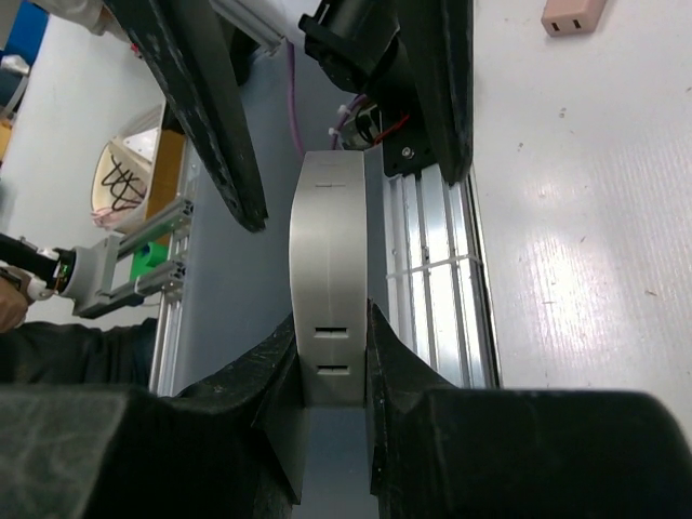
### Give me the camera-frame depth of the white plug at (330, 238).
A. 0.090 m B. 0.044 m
A

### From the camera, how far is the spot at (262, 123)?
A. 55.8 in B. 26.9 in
B

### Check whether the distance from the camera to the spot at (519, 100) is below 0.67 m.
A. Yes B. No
A

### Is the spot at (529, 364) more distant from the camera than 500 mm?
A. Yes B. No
B

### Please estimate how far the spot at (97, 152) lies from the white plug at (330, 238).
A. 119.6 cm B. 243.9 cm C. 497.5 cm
B

